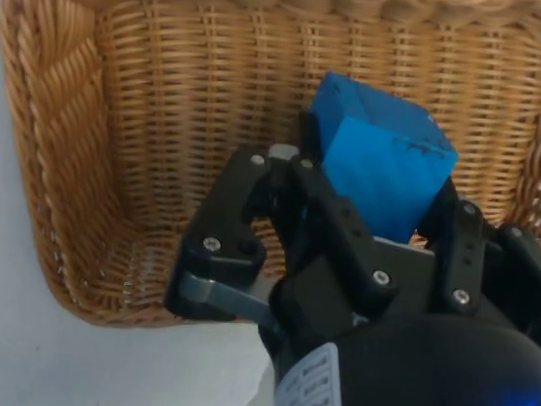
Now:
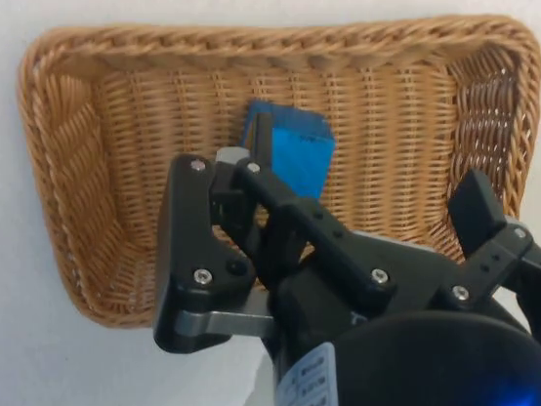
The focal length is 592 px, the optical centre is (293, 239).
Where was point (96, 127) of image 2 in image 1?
[96, 71]
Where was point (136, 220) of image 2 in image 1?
[137, 192]
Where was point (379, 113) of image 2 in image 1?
[453, 84]
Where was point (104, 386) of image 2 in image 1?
[82, 382]
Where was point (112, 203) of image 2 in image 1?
[110, 170]
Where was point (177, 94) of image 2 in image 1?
[205, 37]
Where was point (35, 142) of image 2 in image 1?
[18, 84]
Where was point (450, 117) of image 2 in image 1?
[537, 97]
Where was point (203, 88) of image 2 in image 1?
[239, 32]
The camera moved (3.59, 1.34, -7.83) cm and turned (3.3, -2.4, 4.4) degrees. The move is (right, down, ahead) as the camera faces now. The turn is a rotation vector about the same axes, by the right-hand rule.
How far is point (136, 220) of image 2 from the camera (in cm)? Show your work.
Same point in image 1: (137, 192)
Lens distortion: small
Without the rotation = (137, 192) rotated by (-3.3, 2.4, -4.4) degrees = (162, 237)
Shift in x = 162 - 136 = 26 px
Pixels from centre = 162 - 293 = -131 px
Depth = (focal length * move right - pixels from centre * move ahead) / shift = (592 * 3.59 - (-131) * (-7.83)) / 26 = (2125.28 - 1025.73) / 26 = 1099.55 / 26 = 42.3 cm
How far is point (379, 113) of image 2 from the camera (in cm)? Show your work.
Same point in image 1: (453, 84)
Lens distortion: small
Without the rotation = (453, 84) rotated by (-3.3, 2.4, -4.4) degrees = (466, 106)
Shift in x = 466 - 379 = 87 px
Pixels from centre = 466 - 293 = 173 px
Depth = (focal length * move right - pixels from centre * move ahead) / shift = (592 * 3.59 - 173 * (-7.83)) / 87 = (2125.28 - (-1354.59)) / 87 = 3479.87 / 87 = 40.0 cm
